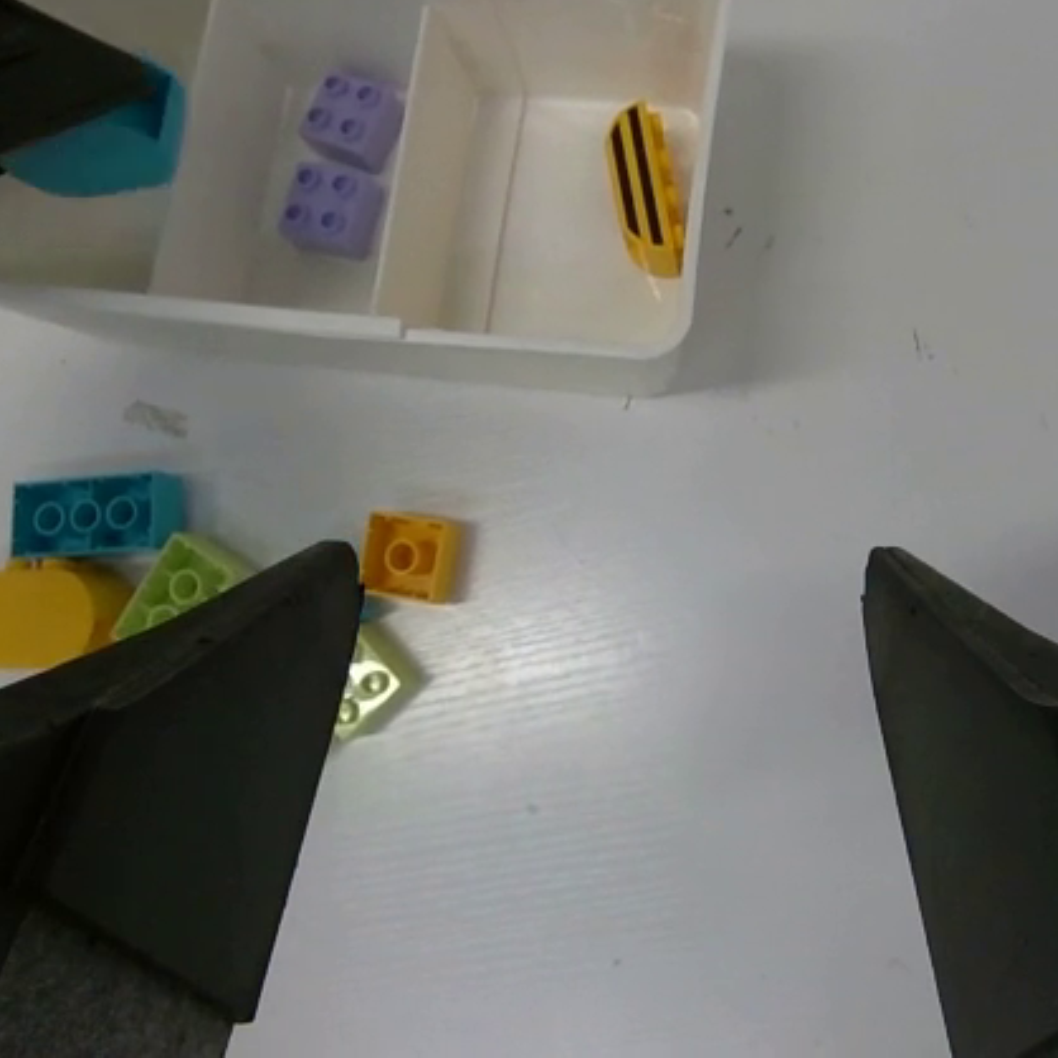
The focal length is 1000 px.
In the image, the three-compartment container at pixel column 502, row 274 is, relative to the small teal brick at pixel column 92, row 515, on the right.
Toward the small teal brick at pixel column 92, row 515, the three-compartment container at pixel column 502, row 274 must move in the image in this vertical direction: down.
